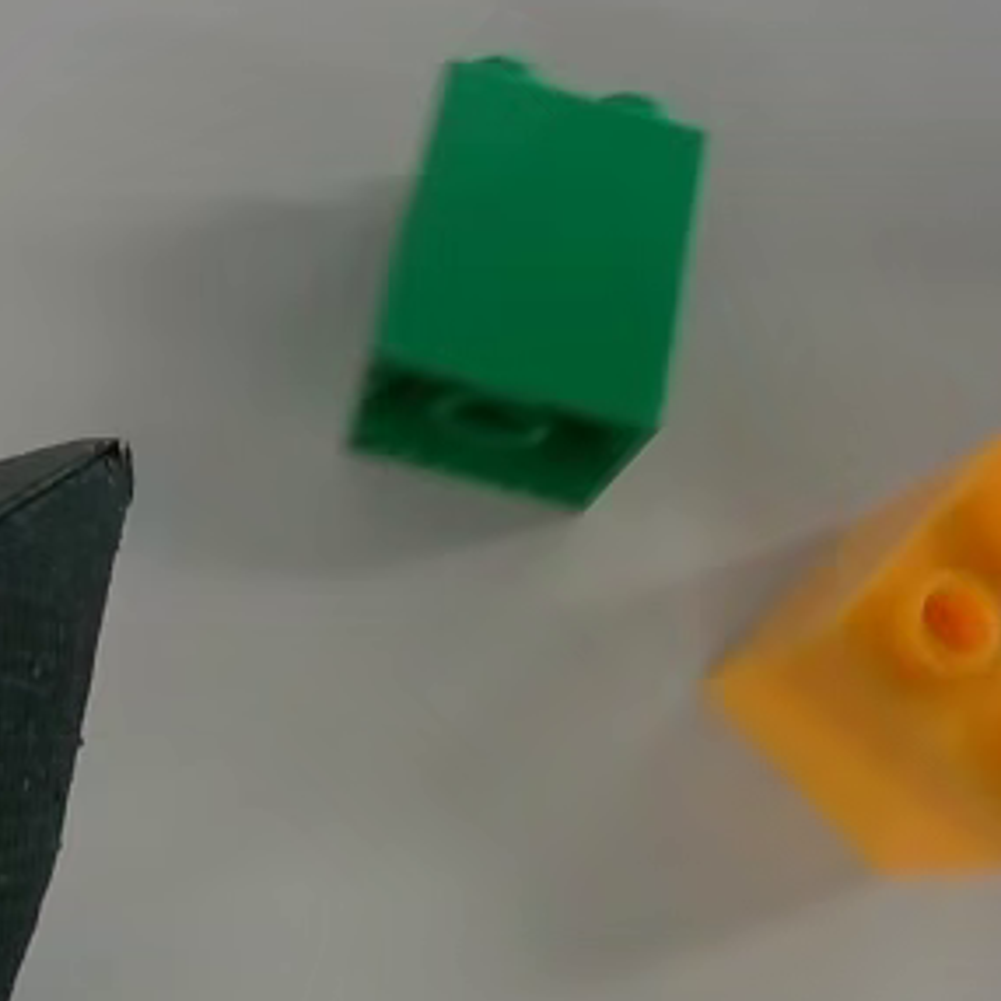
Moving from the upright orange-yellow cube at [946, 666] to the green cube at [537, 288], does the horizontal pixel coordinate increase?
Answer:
No.
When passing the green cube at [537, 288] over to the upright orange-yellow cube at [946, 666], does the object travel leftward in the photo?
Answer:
No.
